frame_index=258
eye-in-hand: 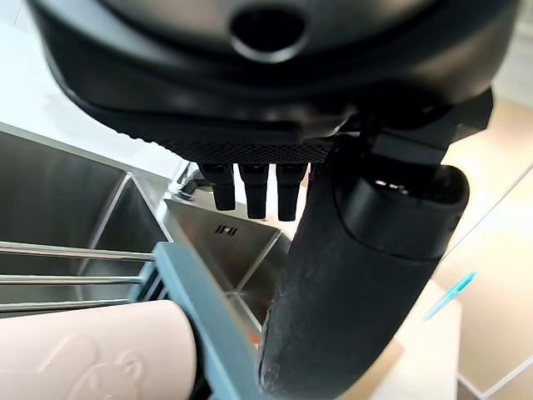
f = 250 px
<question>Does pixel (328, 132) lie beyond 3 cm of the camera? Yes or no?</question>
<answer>yes</answer>
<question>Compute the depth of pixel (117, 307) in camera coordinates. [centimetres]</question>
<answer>16.8</answer>
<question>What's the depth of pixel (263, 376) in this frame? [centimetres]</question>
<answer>10.4</answer>
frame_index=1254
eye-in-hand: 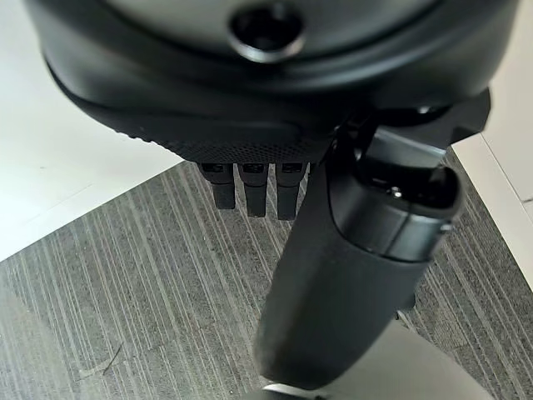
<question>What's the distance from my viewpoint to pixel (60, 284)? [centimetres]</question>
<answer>61.6</answer>
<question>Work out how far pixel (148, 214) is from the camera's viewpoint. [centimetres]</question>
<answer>59.9</answer>
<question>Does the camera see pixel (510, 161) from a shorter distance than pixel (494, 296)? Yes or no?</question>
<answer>yes</answer>
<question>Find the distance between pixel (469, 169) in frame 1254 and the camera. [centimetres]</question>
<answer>49.0</answer>
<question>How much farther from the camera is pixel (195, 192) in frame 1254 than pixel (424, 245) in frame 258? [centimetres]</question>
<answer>53.0</answer>
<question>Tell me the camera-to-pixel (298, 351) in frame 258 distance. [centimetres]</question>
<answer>8.7</answer>
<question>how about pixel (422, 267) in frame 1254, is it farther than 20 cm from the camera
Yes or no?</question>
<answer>no</answer>
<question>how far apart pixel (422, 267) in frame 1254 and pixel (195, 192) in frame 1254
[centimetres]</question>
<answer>58.2</answer>
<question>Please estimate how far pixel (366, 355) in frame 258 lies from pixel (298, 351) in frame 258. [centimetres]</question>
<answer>2.2</answer>
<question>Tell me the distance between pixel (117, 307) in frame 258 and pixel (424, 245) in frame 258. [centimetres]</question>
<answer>18.7</answer>
